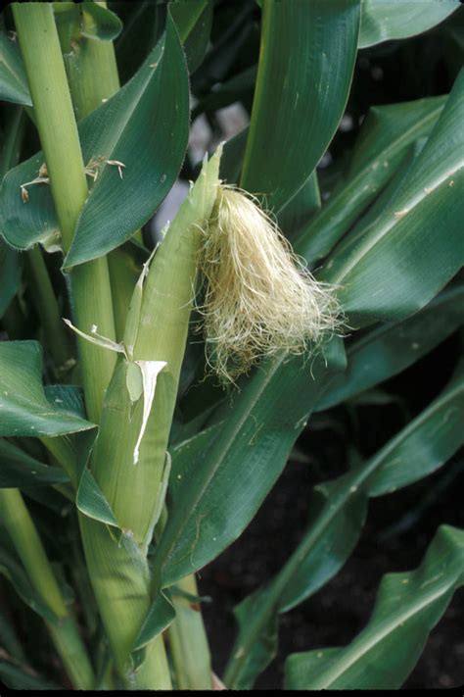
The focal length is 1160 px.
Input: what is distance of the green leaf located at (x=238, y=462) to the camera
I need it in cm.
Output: 62.2 centimeters, roughly.
